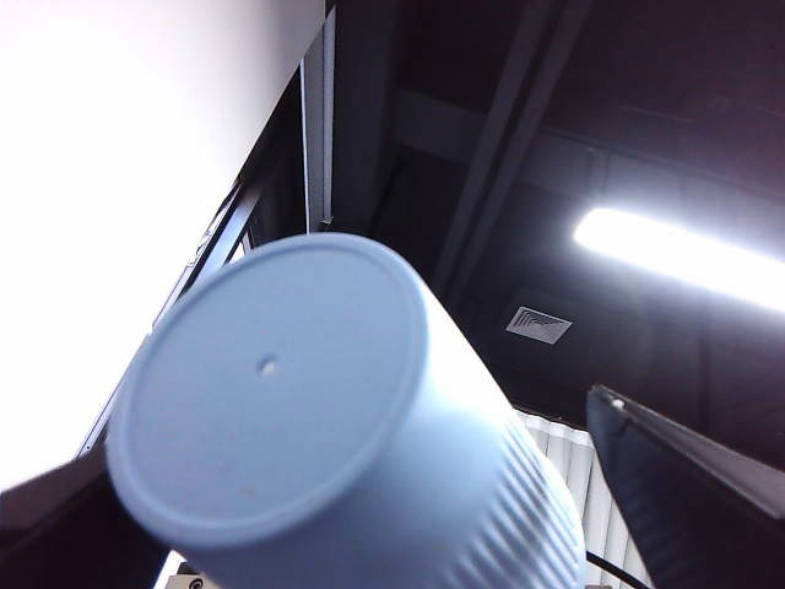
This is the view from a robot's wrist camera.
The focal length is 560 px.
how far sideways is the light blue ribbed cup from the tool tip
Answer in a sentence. Compared with the fingertips, the light blue ribbed cup sits off to the side by 1.3 cm left.
